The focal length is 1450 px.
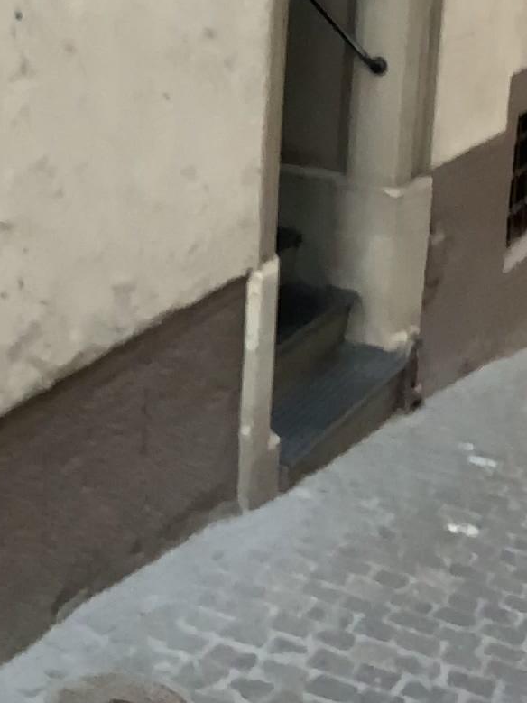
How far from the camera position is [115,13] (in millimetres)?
2914

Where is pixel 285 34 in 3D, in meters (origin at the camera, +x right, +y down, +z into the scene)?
(0.08, -1.07, 4.83)

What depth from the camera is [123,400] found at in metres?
3.32

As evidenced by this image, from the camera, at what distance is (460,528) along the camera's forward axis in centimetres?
393

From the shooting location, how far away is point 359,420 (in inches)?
183

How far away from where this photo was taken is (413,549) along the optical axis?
148 inches

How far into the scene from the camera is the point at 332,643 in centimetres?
317

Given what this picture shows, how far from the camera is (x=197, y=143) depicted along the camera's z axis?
3.40 meters

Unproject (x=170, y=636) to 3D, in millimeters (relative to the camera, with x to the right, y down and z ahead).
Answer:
(-194, 585, 3090)

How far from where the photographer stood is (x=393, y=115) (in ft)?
16.2

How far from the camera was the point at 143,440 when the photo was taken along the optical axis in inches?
136
